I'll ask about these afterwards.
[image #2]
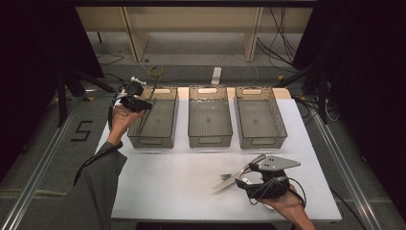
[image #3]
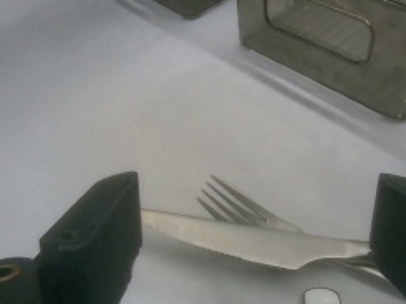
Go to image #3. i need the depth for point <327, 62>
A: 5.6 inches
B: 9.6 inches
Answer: B
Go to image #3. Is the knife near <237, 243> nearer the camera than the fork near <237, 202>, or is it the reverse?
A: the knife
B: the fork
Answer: A
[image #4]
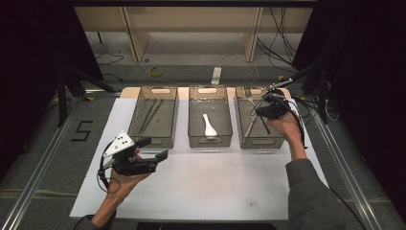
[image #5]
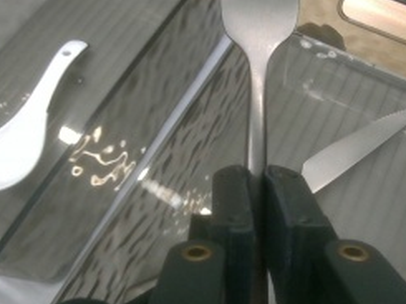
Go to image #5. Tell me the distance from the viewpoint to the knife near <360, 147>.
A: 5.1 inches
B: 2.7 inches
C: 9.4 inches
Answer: C
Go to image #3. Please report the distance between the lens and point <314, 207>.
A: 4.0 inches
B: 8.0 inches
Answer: B
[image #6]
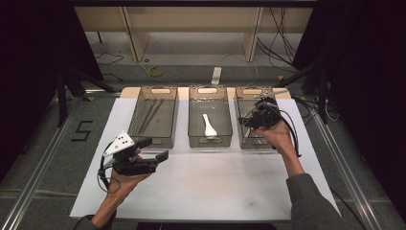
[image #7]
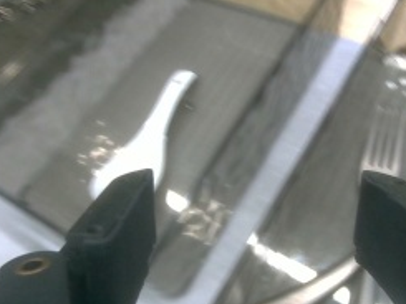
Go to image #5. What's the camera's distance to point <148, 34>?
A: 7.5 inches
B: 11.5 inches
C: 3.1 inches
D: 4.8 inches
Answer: B
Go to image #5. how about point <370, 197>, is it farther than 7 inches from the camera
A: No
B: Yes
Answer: B
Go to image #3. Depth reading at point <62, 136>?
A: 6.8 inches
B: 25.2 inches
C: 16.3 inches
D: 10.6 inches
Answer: D
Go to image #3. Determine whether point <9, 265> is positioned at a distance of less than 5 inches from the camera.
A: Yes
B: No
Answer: A
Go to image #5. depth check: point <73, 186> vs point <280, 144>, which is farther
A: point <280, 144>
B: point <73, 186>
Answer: A
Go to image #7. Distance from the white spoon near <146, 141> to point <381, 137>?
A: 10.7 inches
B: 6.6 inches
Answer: B
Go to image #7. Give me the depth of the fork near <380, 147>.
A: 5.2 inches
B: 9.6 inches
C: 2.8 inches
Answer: B
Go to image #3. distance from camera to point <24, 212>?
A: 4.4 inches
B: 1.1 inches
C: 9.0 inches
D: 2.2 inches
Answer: C
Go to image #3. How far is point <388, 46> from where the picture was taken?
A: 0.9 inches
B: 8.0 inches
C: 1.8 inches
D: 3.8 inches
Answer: B
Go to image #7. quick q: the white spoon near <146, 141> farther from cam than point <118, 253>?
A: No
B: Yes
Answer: B
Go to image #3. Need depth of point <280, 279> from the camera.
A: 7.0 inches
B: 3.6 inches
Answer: A
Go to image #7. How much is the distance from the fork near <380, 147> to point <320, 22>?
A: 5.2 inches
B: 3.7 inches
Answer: B
